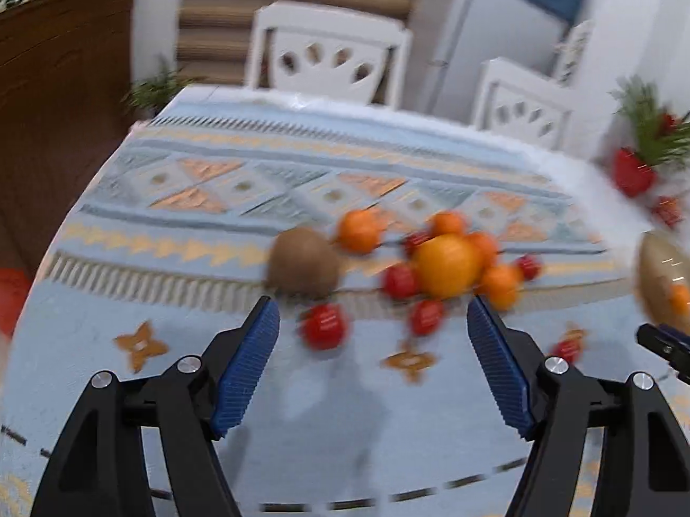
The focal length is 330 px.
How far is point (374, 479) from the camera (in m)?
0.158
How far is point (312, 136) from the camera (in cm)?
44.1
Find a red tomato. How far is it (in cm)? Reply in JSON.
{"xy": [425, 317], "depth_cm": 24.4}
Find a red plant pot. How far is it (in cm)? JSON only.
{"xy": [634, 178], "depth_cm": 69.1}
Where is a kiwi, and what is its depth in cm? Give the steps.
Pixel: (305, 266)
Edges: (269, 255), (341, 269)
Apparent size = √((341 - 269)² + (269 - 255)²) = 73 px
True size ≈ 5.5 cm
Depth = focal length · true size / apparent size = 330 · 5.5 / 73 = 24.9 cm
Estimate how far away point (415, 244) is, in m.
0.310
